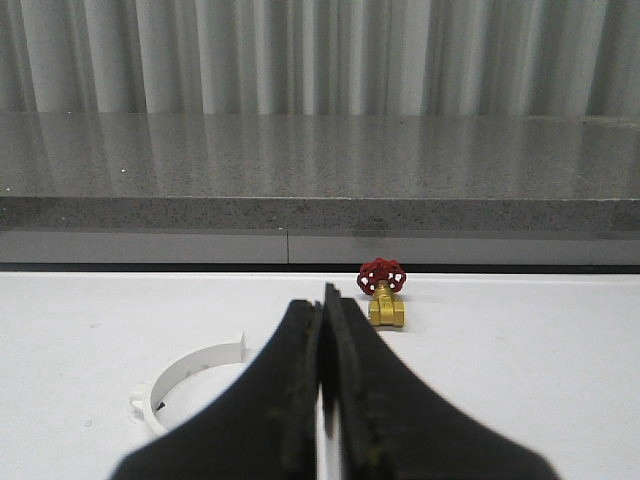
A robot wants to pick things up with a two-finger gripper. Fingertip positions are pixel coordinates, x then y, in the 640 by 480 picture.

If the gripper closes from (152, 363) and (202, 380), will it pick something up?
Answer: Yes

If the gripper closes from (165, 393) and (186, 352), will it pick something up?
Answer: No

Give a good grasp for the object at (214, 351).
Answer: [[139, 373], [180, 399]]

